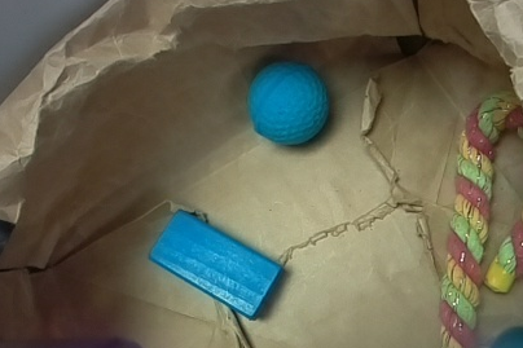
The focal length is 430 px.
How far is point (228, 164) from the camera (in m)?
0.24
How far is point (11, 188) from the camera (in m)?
0.15
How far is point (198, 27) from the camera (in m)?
0.17
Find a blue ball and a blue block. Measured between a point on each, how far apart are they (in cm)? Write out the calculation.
Blue ball: pixel (290, 104), depth ≈ 20.2 cm
Blue block: pixel (215, 261), depth ≈ 21.1 cm
Offset in the image plane ≈ 8.5 cm
Depth offset = 21.1 - 20.2 = 0.9 cm
Distance = sqrt(offset in the image plane^2 + depth offset^2) = sqrt(8.5^2 + 0.9^2) = 8.5 cm
